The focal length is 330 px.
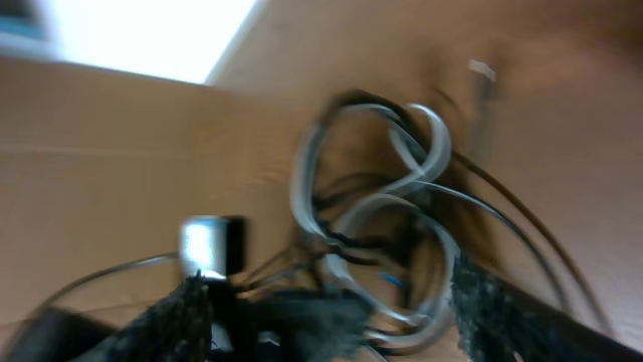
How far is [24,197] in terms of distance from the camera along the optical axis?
717 millimetres

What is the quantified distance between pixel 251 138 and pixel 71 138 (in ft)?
1.57

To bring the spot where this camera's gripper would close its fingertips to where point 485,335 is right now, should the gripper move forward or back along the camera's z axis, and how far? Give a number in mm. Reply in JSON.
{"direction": "back", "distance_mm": 28}

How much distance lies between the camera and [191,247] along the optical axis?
0.720 feet

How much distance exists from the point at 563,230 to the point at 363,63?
246 millimetres

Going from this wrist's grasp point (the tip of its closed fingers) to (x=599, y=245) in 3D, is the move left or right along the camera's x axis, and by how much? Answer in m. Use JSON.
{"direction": "right", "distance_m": 0.153}

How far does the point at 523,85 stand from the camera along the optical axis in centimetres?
21.2

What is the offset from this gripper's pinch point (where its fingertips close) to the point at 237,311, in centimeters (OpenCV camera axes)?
(-4.9, 4.5, 10.2)

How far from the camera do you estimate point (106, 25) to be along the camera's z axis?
67.7cm

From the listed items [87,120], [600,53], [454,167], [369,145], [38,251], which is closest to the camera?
[600,53]

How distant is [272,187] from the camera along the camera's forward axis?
54.6cm

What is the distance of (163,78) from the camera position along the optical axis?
89.9 cm

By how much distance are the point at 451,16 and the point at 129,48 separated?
0.77 meters

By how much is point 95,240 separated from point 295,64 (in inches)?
26.09

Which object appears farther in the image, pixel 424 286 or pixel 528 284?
pixel 424 286

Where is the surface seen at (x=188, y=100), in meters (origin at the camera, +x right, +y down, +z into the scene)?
(-0.372, -0.227, 0.929)

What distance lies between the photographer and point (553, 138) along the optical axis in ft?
0.64

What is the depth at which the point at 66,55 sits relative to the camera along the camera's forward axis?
784 millimetres

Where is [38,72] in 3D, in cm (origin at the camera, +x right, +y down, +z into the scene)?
(-65.2, -24.8, 75.2)

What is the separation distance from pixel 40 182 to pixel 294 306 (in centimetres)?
82.1

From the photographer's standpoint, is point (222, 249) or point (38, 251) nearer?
point (222, 249)

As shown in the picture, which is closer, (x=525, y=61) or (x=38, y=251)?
(x=525, y=61)

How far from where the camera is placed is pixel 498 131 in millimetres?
225

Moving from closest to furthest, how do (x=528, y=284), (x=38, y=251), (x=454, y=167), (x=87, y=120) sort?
(x=528, y=284), (x=454, y=167), (x=38, y=251), (x=87, y=120)

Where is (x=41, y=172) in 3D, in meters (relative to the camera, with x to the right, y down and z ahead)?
(-0.633, -0.016, 0.737)

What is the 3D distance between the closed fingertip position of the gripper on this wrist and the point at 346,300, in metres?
0.11

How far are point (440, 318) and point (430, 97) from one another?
18.2 cm
